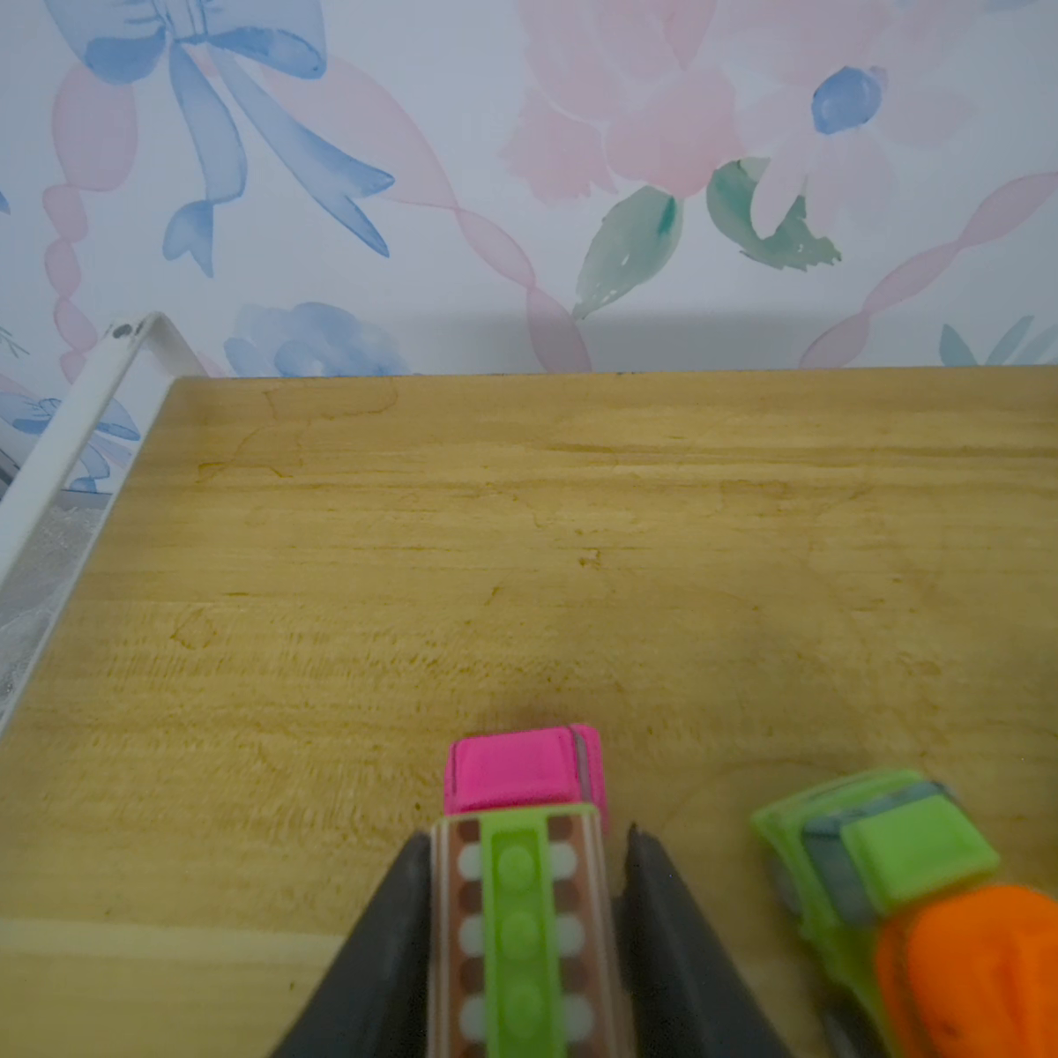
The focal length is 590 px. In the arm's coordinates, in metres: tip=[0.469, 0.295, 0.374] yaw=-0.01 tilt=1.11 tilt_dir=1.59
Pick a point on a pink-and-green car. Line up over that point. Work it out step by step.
Pink-and-green car: pixel (520, 778)
Spot straight below the gripper: (522, 866)
Error right in the picture ≈ 0.001 m
Error up in the picture ≈ 0.009 m
Picture right, in the arm's axes = (cos(yaw), sin(yaw)) = (cos(-0.01), sin(-0.01)) = (1.000, -0.010)
Picture up, in the arm's axes = (-sin(yaw), cos(yaw)) = (0.010, 1.000)
Move = error right × picture right + error up × picture up = 0.001 × (1.000, -0.010) + 0.009 × (0.010, 1.000) = (0.001, 0.009) m
New position = tip + move = (0.469, 0.295) + (0.001, 0.009) = (0.470, 0.304) m
Length of the move = √(0.001² + 0.009²) = 0.009 m
Lined up to begin with (within 0.02 m)? 0.009 < 0.02, so yes
